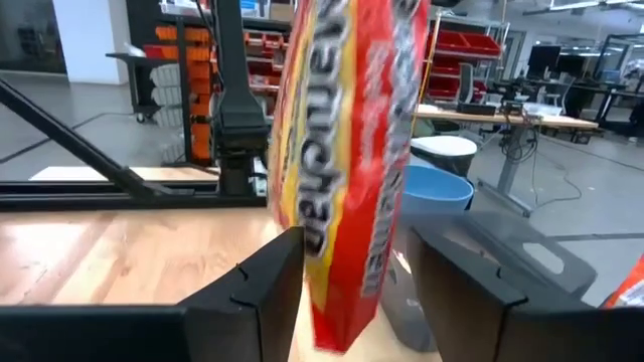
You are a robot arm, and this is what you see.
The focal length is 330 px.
The end effector points straight at the packet @ (352, 74) after shifting 0.3 cm left and 5.2 cm up.
